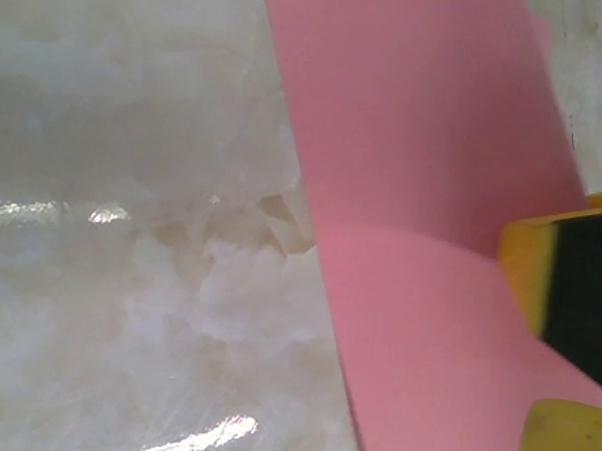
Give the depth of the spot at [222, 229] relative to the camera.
It's roughly 0.158 meters from the lens.
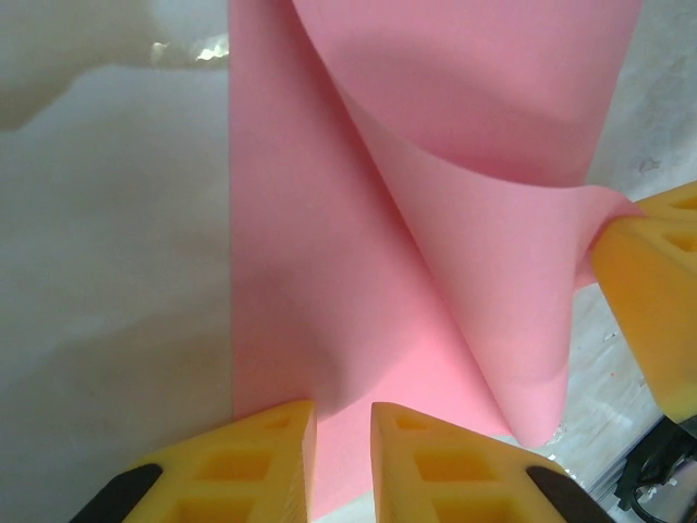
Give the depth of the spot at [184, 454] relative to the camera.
It's roughly 0.067 meters from the lens.
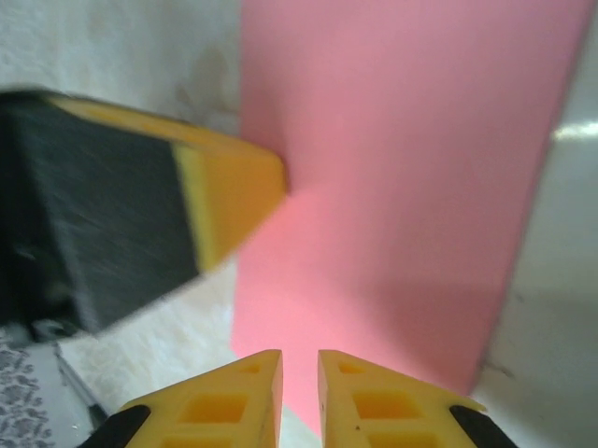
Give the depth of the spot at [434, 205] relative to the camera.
It's roughly 0.087 meters from the lens.
